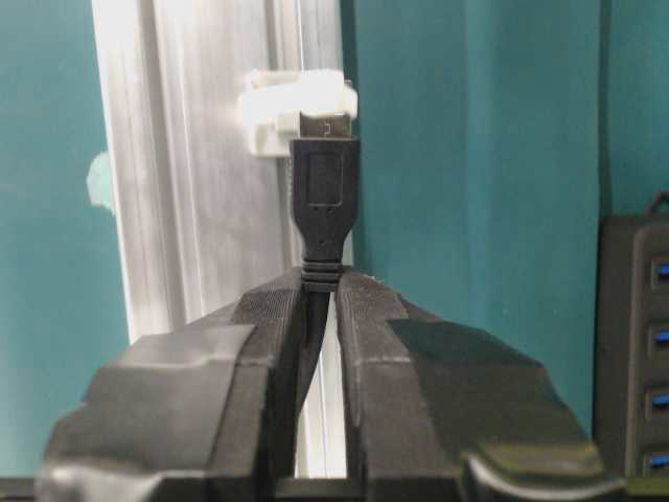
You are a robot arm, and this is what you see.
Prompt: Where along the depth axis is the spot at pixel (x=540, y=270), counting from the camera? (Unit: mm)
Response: 221 millimetres

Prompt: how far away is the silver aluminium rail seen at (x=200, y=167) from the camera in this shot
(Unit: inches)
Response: 7.2 inches

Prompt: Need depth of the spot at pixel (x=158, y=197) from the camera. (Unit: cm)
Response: 18.2 centimetres

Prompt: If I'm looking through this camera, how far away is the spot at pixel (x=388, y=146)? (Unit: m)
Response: 0.205 metres

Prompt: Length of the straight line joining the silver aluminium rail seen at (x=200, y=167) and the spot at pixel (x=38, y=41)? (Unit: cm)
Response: 5.4 centimetres

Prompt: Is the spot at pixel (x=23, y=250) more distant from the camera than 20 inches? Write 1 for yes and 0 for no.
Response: 0

